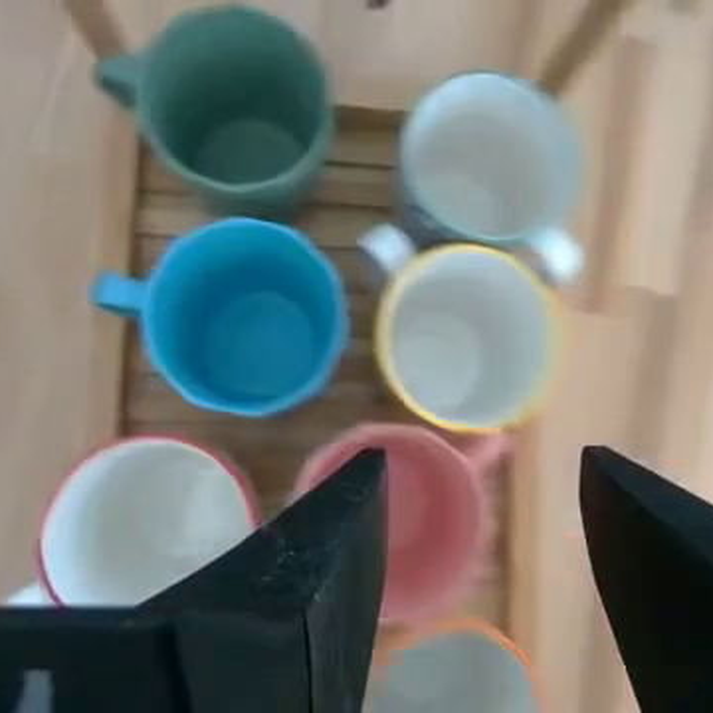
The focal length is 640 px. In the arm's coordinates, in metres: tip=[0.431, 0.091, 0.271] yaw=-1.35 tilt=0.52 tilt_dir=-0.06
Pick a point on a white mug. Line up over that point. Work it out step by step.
White mug: pixel (484, 147)
Going straight down, the gripper lands at: (378, 453)
Error right in the picture ~ 0.047 m
Error up in the picture ~ 0.160 m
Picture right, in the arm's axes = (cos(yaw), sin(yaw)) = (cos(-1.35), sin(-1.35)) = (0.219, -0.976)
Picture up, in the arm's axes = (-sin(yaw), cos(yaw)) = (0.976, 0.219)
Move = error right * picture right + error up * picture up = 0.047 * (0.219, -0.976) + 0.160 * (0.976, 0.219) = (0.166, -0.011) m
Target = tip + move = (0.431, 0.091) + (0.166, -0.011) = (0.597, 0.080) m
Length of the move = sqrt(0.166**2 + (-0.011)**2) = 0.166 m
Lined up already (within 0.02 m)? 0.166 >= 0.02, so no
